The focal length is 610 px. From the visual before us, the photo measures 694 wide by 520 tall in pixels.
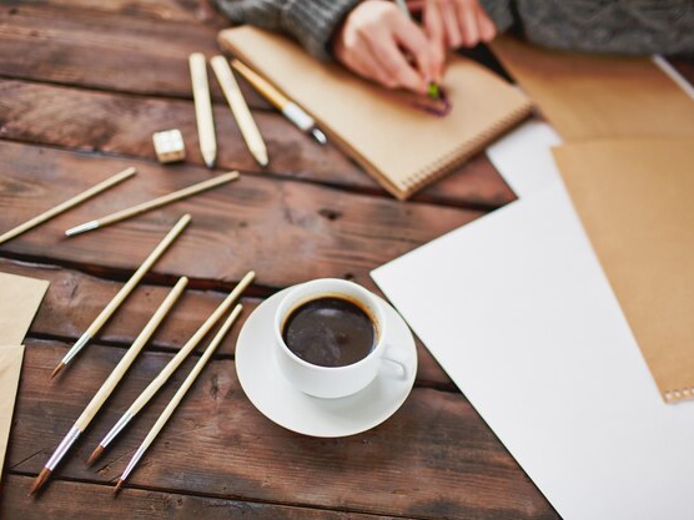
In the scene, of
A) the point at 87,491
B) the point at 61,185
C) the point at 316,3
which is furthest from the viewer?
the point at 316,3

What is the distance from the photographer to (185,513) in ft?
1.75

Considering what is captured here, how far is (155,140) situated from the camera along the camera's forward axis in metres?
0.81

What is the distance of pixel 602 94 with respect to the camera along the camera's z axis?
3.16 feet

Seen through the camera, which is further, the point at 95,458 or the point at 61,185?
the point at 61,185

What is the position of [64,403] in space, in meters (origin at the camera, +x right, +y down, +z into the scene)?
(-0.27, 0.13, 0.58)

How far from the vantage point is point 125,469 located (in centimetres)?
55

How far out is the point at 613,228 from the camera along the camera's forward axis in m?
0.78

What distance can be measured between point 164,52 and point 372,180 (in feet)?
1.30

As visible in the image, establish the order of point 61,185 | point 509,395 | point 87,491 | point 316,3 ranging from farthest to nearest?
point 316,3 > point 61,185 > point 509,395 > point 87,491

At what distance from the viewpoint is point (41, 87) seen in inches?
34.0

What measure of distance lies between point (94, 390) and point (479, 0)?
0.79m

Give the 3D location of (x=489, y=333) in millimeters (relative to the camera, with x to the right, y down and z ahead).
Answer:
(160, 82, 676)

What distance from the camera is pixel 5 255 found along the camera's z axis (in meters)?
0.69

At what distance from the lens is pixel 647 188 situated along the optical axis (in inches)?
32.6

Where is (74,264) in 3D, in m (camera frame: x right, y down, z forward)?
(-0.30, 0.01, 0.69)

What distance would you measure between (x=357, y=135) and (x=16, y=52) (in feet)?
1.69

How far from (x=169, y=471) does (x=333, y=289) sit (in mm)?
224

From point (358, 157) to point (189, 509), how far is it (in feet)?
1.62

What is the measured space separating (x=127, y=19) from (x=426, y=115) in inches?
19.8

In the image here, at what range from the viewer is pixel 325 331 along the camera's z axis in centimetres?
59

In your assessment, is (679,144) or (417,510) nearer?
(417,510)
